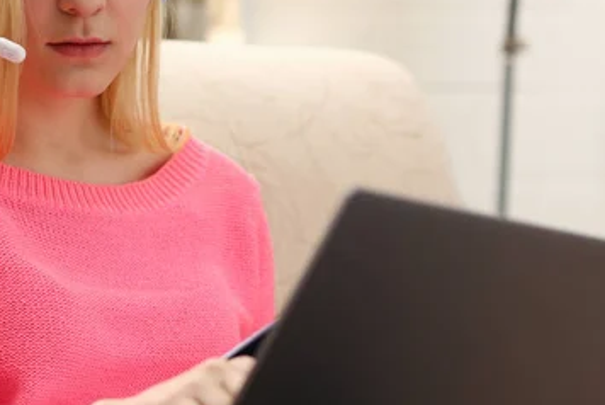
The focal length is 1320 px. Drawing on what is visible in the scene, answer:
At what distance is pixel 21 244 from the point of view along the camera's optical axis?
93 centimetres

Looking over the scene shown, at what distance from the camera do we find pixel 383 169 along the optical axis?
4.51 feet

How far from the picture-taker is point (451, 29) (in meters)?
2.66

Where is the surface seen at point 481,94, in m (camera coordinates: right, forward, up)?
(0.36, 2.66, 0.22)

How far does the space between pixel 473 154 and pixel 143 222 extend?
5.61 ft

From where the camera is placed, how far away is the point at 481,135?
105 inches

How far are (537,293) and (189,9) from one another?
190cm

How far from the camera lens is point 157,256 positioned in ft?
3.35

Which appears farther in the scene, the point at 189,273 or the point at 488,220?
the point at 189,273

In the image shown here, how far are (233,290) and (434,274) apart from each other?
0.56 m

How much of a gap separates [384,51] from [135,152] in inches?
63.3

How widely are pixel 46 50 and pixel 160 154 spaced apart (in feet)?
0.64

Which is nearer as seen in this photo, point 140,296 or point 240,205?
point 140,296

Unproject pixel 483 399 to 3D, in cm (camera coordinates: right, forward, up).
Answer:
(9, 63, -9)

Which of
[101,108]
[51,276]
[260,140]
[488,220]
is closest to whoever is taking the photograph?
[488,220]

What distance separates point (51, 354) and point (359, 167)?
0.54m

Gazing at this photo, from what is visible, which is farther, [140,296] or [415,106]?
[415,106]

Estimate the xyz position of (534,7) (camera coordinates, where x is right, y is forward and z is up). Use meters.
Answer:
(0.46, 2.62, 0.39)

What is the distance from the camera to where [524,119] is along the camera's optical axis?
265 cm

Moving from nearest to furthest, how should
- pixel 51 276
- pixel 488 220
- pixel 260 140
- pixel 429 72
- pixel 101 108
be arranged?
pixel 488 220, pixel 51 276, pixel 101 108, pixel 260 140, pixel 429 72

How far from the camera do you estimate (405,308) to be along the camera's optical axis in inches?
22.2

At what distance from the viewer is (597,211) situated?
2.65 m

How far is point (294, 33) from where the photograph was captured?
105 inches
